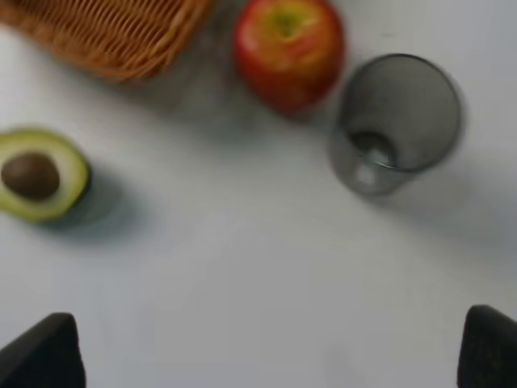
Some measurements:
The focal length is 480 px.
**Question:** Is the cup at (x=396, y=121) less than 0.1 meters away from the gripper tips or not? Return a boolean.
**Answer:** false

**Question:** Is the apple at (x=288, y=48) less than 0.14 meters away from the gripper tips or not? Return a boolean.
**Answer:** false

